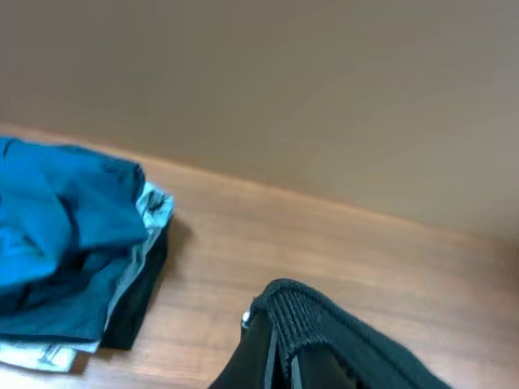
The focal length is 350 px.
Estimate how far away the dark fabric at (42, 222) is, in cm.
42.2
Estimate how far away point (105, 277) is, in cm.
44.7
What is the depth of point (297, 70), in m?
0.503
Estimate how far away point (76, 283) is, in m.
0.428
